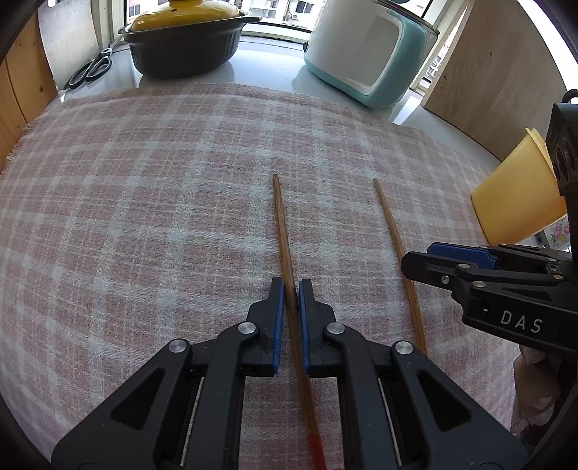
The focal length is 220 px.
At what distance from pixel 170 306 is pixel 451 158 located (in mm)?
374

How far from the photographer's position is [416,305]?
13.8 centimetres

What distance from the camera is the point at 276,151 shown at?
0.172 meters

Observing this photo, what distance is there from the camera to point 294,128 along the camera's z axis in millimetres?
190

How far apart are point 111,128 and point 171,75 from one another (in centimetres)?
10.4

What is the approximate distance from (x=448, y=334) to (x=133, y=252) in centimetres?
24.3

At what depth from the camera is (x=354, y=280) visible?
139 mm

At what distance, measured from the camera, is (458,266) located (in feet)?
0.306

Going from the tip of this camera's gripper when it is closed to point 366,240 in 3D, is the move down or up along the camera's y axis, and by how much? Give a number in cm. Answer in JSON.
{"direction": "up", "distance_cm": 2.6}

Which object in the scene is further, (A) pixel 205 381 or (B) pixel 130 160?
(B) pixel 130 160

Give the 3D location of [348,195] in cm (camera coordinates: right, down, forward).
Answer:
(4.6, -2.6, 16.9)

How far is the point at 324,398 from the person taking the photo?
4.00 inches

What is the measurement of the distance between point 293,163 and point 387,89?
5.73 inches

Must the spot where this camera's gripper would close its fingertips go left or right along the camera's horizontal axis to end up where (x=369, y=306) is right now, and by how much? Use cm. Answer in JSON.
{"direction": "right", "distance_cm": 5.2}

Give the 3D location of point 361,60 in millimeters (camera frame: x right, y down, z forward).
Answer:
(85, -199, 198)

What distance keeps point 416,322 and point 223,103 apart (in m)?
0.253

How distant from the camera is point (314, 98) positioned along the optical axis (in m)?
0.225

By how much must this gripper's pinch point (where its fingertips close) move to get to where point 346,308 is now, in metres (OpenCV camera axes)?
(0.036, 0.015, -0.001)

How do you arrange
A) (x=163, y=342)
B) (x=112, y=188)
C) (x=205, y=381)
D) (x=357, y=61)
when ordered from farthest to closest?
1. (x=357, y=61)
2. (x=112, y=188)
3. (x=163, y=342)
4. (x=205, y=381)

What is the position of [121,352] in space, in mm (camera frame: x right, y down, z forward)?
(-97, 71, 85)

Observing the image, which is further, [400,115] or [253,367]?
[400,115]

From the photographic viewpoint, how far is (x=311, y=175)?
169mm

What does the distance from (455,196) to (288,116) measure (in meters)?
0.216

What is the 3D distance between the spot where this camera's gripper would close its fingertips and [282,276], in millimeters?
8

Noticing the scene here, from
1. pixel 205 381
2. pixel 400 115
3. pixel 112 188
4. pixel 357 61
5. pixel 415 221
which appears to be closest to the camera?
pixel 205 381

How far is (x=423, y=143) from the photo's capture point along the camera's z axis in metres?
0.245

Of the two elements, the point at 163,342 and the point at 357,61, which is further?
the point at 357,61
